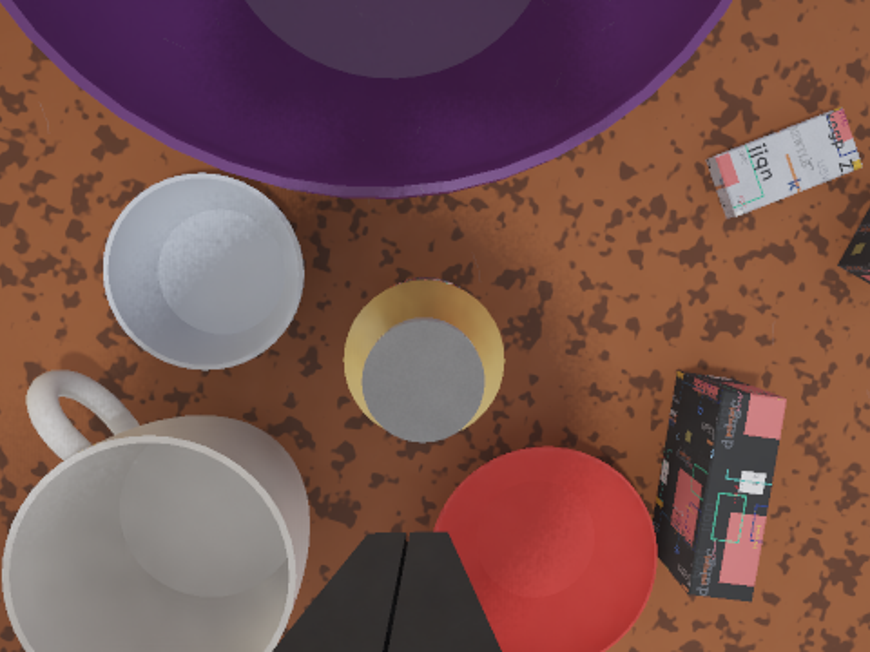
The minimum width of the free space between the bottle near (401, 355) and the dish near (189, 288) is 27 mm.
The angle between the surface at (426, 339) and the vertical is 90 degrees.
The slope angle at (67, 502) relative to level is 86 degrees.
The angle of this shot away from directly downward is 4 degrees.
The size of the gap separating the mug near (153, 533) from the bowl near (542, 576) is 48 mm.
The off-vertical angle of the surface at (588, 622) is 40 degrees.
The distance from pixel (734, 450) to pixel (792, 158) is 129 mm.
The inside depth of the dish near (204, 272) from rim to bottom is 27 mm.
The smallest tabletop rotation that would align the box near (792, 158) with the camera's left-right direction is 21 degrees.
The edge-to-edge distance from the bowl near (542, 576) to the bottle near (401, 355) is 32 mm.
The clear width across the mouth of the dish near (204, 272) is 72 mm.
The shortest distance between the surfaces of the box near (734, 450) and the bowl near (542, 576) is 4 mm.
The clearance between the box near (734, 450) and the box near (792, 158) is 69 mm.
